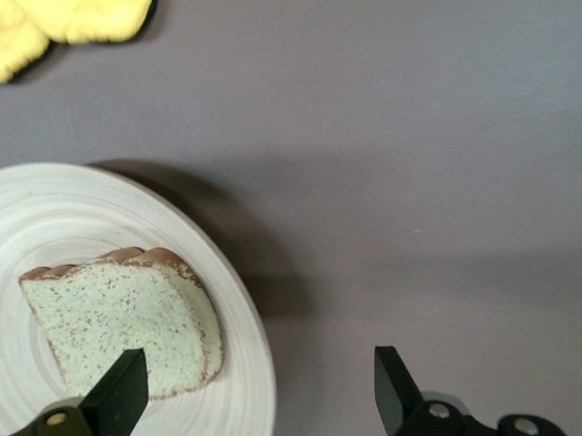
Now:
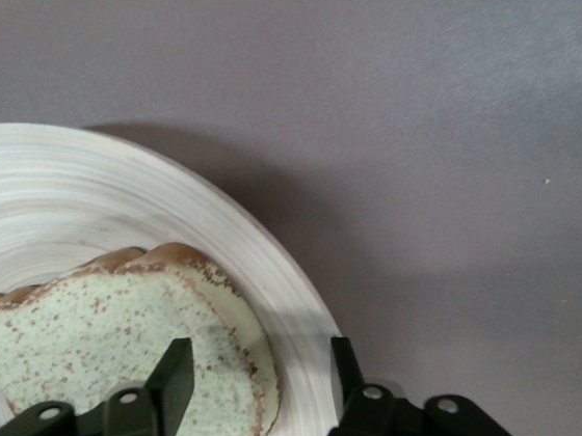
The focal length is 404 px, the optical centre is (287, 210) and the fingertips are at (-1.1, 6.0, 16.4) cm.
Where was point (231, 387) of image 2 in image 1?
[189, 345]
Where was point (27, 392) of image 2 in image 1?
[60, 335]
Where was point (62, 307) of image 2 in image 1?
[87, 282]
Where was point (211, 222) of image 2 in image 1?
[184, 239]
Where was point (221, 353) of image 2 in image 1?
[184, 322]
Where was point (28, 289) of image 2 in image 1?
[66, 267]
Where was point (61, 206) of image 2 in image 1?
[91, 215]
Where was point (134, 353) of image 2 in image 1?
[131, 317]
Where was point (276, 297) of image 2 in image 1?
[221, 290]
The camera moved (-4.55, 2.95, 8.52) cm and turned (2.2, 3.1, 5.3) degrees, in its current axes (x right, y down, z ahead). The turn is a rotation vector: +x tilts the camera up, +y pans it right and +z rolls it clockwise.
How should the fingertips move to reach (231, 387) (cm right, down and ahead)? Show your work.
In image 1: (189, 345)
Lens distortion: small
Corrected for the turn = (189, 345) rotated by (-2.2, -3.1, -5.3) degrees = (178, 374)
Disparity in x = 178 - 231 = -53 px
Pixels from centre = 178 - 287 = -109 px
Depth = (focal length * move right - pixels from centre * move ahead) / disparity = (404 * (-4.55) - (-109) * 8.52) / (-53) = (-1838.2 - (-928.68)) / (-53) = -909.52 / (-53) = 17.2 cm
Right of the camera = (x - centre x) * depth / focal length = (231 - 287) * 17.2 / 404 = -2.4 cm
Down from the camera = (y - centre y) * depth / focal length = (387 - 210) * 17.2 / 404 = 7.5 cm
Offset = (right, down, depth) - fingertips = (-2.4, 7.5, 17.2) - (-1.1, 6.0, 16.4) = (-1.3, 1.5, 0.8) cm
Between the fingers? maybe
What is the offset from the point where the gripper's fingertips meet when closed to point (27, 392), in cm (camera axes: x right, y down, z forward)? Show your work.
In image 1: (60, 335)
Lens distortion: small, but the point shifts too little to triangulate reliably
Depth: about 19.3 cm
Right of the camera: about -12.6 cm
Down from the camera: about 8.9 cm
Offset = (right, down, depth) - fingertips = (-12.6, 8.9, 19.3) - (-1.1, 6.0, 16.4) = (-11.5, 2.9, 2.9) cm
Between the fingers? no
